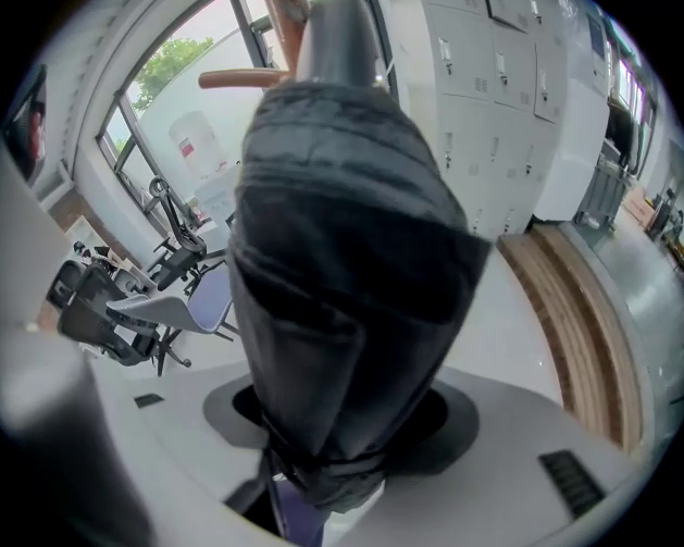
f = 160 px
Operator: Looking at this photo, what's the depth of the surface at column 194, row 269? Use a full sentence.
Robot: The range from the camera to the surface at column 194, row 269 is 1348 mm.
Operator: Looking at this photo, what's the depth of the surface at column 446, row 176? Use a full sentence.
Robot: The range from the camera to the surface at column 446, row 176 is 732 mm.
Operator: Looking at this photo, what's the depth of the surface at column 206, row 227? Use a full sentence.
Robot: The range from the camera to the surface at column 206, row 227 is 1632 mm.
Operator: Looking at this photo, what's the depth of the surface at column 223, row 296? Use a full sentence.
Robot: The range from the camera to the surface at column 223, row 296 is 730 mm.
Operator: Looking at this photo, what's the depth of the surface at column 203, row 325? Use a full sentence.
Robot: The range from the camera to the surface at column 203, row 325 is 626 mm.
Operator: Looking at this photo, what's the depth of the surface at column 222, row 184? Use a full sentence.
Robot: The range from the camera to the surface at column 222, row 184 is 877 mm.
